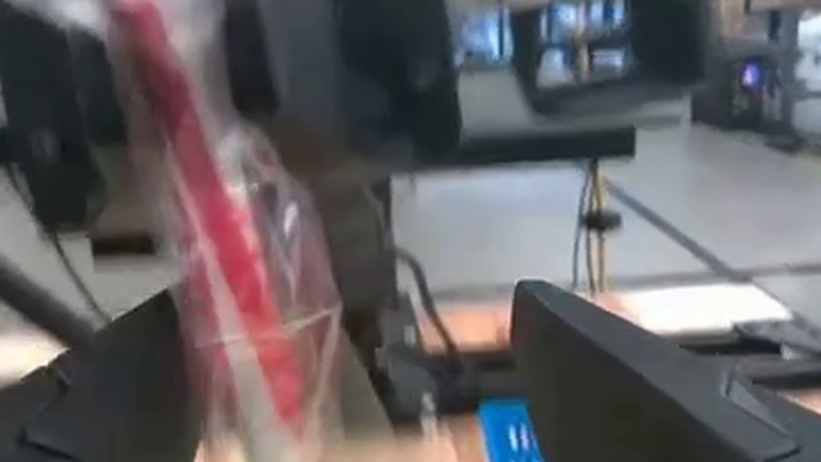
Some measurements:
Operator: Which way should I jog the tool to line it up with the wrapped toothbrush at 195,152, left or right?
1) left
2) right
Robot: 1
